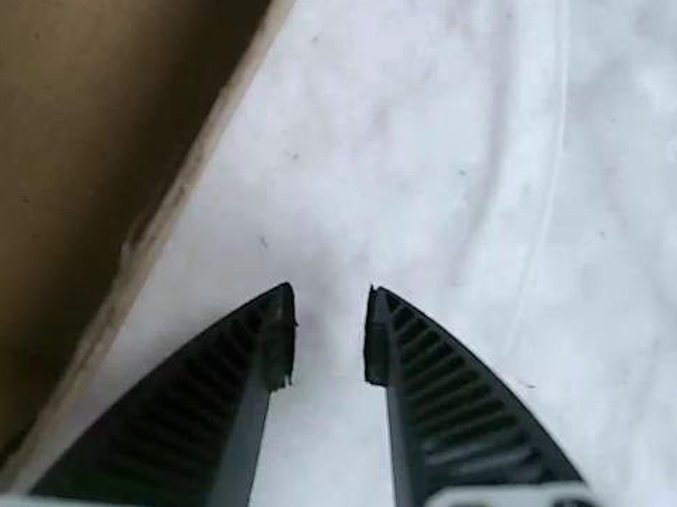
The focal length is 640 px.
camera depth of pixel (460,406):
9.9 cm
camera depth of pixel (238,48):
15.3 cm
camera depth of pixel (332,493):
15.6 cm
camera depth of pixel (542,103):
16.9 cm
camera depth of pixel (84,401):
14.9 cm
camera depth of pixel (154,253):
15.0 cm
